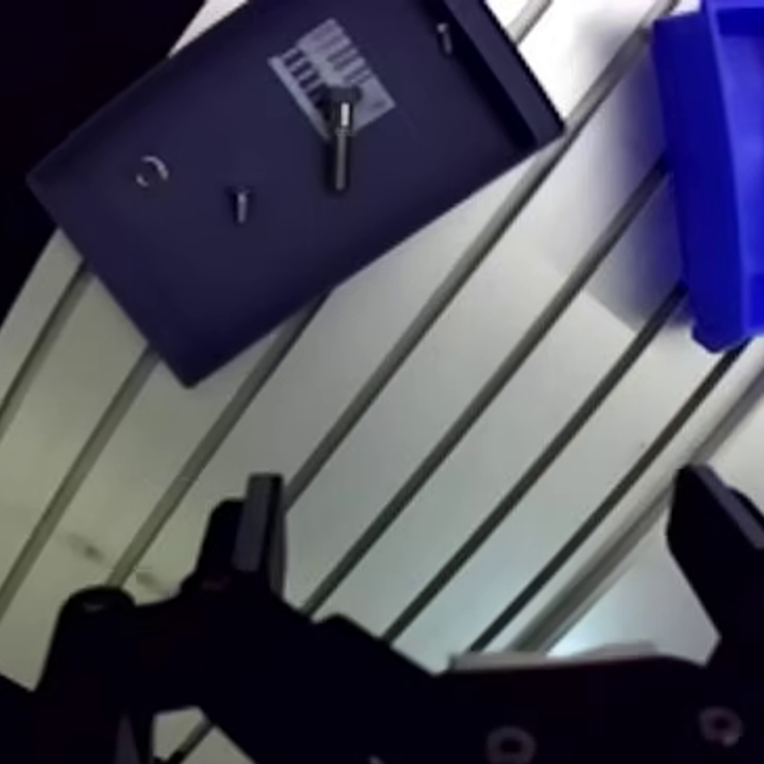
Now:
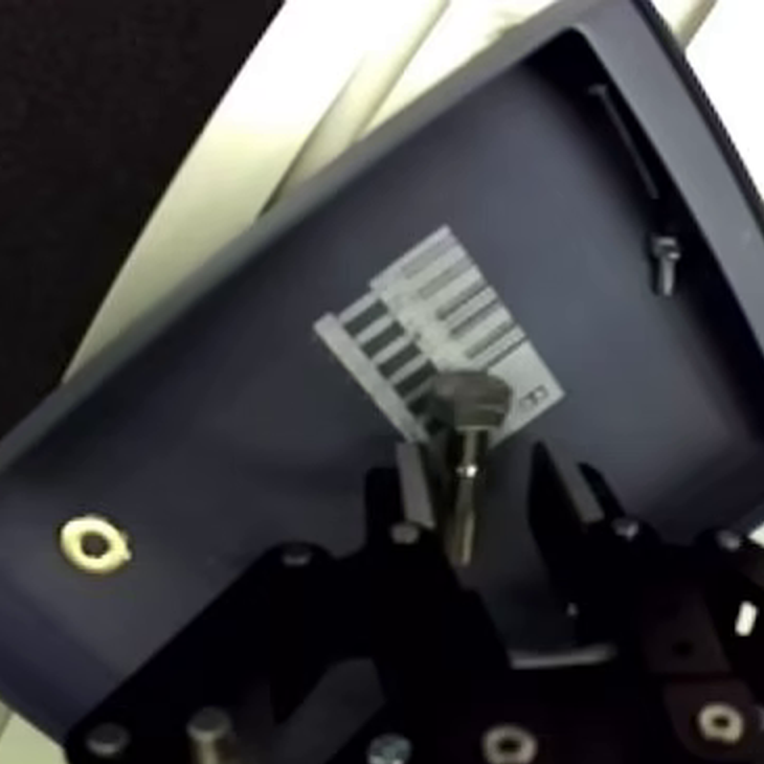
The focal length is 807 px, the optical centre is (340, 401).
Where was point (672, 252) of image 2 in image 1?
[447, 32]
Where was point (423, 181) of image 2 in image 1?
out of view
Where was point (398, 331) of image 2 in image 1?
[309, 66]
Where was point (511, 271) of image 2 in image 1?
[365, 37]
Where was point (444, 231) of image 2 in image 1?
[332, 19]
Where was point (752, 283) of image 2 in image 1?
[480, 37]
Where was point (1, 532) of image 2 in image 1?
[95, 164]
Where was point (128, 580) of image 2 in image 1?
[159, 196]
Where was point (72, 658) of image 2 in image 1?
[119, 242]
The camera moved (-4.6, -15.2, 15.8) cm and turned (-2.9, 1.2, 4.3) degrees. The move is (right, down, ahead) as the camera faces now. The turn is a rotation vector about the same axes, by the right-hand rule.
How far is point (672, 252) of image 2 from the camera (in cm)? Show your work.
Match in image 1: (447, 32)
Lens distortion: too large to triangulate
Depth by eye ~ 16.5 cm
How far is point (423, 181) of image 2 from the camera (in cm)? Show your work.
Match in image 1: out of view, so can't triangulate
Depth by eye ~ 16.2 cm
